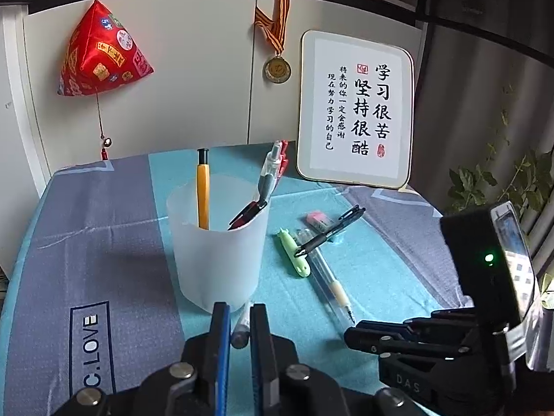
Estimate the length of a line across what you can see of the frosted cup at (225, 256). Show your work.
True size ≈ 11.6 cm
Endpoints: (212, 175), (234, 310)
Size in pixels = √((234 − 212)² + (310 − 175)²) = 137 px
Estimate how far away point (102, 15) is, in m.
0.409
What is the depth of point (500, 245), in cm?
9.2
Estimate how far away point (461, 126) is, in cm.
67.0
